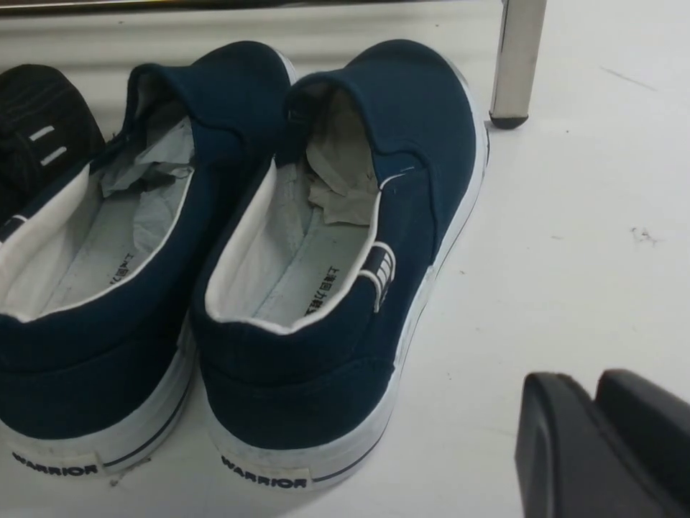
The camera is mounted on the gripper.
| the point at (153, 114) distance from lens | 285 mm |
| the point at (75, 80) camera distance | 448 mm |
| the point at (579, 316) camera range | 286 mm |
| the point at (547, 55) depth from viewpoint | 452 mm |
